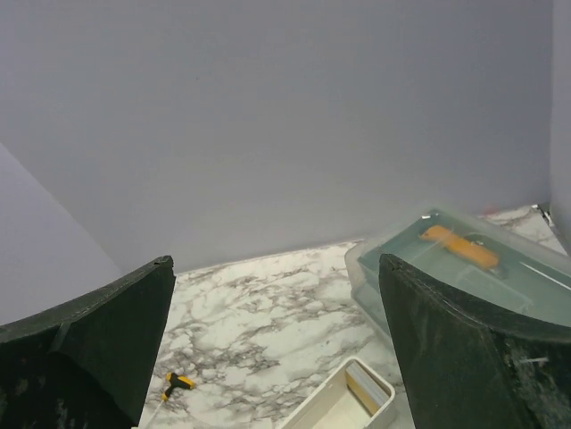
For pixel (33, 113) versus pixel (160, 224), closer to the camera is pixel (33, 113).
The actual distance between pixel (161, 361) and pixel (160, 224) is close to 37.1 cm.
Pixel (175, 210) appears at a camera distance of 95.4 cm.
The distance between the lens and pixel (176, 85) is 73.3 cm.
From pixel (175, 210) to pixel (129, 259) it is 29.8 cm.
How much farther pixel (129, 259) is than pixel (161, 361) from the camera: 29.1 cm.
